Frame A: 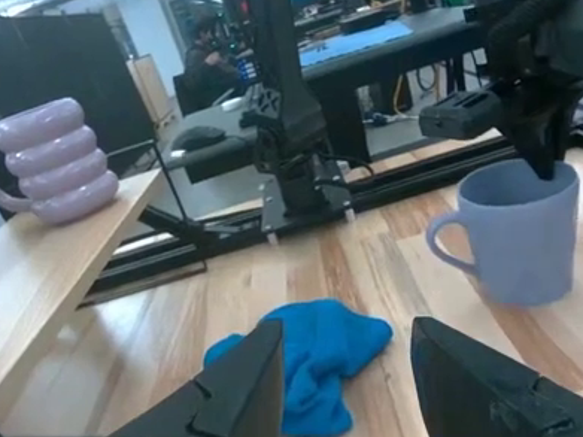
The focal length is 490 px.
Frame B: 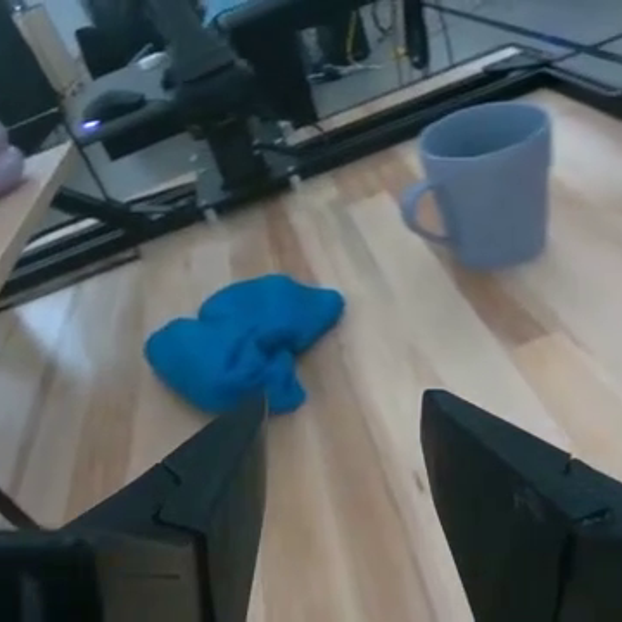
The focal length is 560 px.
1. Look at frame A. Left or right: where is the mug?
right
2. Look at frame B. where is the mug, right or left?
right
